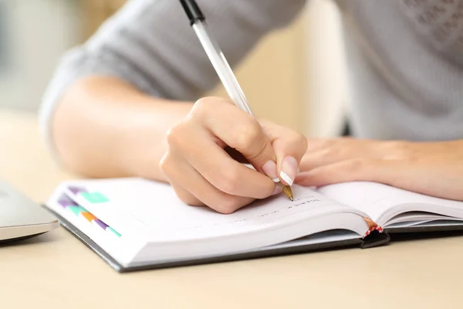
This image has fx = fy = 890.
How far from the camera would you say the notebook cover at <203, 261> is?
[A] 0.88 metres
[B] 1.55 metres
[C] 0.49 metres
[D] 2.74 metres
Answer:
C
